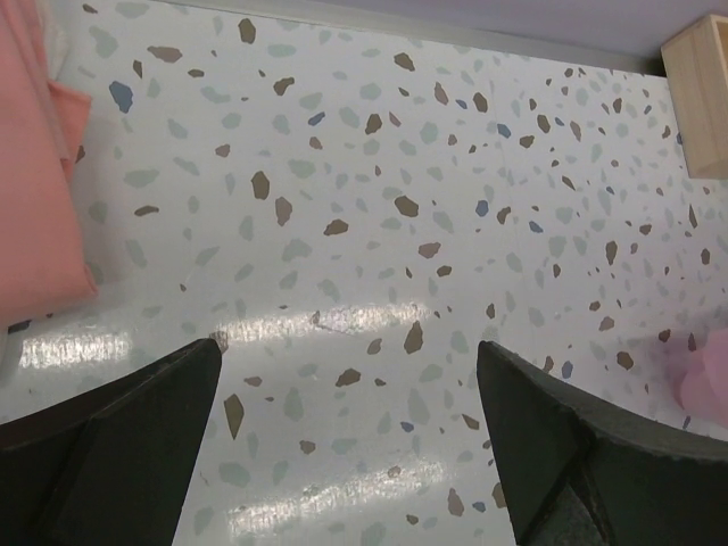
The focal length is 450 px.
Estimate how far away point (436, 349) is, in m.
0.338
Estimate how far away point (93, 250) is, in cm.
26.5
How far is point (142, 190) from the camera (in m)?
0.281
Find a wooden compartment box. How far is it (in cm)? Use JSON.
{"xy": [700, 91], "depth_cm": 47.1}
